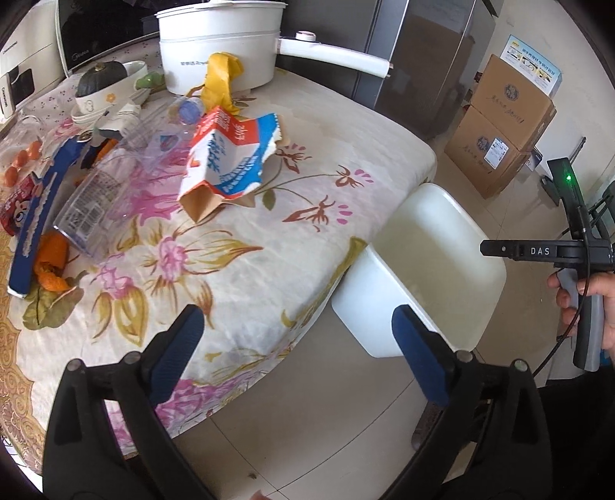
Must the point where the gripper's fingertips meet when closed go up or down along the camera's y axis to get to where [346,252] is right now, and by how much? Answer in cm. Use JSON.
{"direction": "up", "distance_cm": 2.6}

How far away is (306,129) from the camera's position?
0.986 ft

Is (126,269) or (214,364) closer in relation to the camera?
(214,364)

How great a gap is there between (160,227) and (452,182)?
1020mm

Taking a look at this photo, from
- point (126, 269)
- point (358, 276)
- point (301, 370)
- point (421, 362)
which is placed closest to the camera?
point (421, 362)

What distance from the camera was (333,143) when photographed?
288 millimetres

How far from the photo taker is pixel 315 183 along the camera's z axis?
0.788 feet

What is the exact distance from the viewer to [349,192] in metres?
0.239

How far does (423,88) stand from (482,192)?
0.598 meters

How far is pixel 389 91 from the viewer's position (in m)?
0.450

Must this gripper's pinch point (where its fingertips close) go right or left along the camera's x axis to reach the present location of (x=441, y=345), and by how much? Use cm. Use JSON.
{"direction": "right", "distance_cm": 5.4}

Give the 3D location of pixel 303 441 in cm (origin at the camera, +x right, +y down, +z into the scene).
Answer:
(1.2, 38.5, 33.7)

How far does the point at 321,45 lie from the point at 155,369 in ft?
1.493

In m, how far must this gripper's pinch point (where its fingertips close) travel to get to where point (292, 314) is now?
0.045

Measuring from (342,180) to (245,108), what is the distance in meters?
0.205

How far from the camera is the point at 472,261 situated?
344 mm

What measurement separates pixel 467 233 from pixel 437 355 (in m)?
0.372

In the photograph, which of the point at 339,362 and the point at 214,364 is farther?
the point at 339,362

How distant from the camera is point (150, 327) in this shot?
0.145 m

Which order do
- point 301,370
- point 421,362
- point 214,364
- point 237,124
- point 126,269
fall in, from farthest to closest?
point 301,370, point 237,124, point 126,269, point 214,364, point 421,362

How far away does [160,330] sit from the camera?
0.476 feet

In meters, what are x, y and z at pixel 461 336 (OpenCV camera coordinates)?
(0.234, 0.134, 0.257)

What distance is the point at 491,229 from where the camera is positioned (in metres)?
0.716

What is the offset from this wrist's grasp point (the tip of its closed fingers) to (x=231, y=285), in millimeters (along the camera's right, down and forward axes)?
(-49, -2, 41)

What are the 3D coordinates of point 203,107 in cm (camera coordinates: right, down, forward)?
(-12.0, -17.3, 25.0)

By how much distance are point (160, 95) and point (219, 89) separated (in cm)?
18.4

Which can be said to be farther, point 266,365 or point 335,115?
point 335,115
